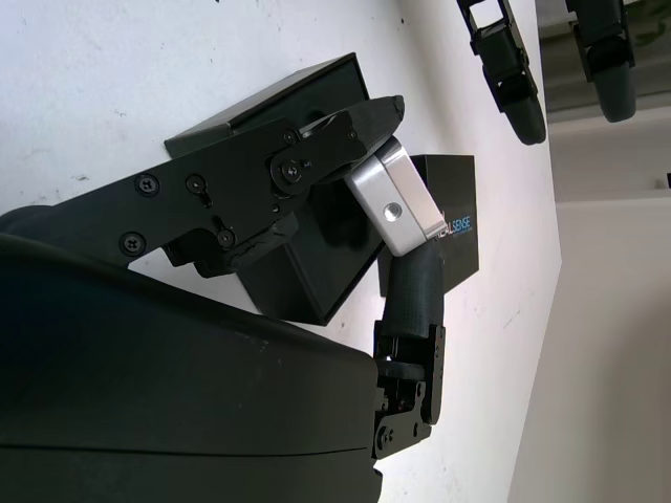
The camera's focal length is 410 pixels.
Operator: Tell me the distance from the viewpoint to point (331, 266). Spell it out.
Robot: six inches
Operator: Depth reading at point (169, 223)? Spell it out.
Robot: three inches
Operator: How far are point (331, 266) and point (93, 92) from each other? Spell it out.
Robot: four inches
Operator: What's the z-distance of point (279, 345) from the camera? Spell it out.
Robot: three inches
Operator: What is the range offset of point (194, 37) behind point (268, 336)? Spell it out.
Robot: three inches
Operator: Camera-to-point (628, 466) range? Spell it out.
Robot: twenty-one inches
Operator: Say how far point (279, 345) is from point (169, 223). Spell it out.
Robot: one inch
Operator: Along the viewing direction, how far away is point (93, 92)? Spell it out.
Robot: five inches
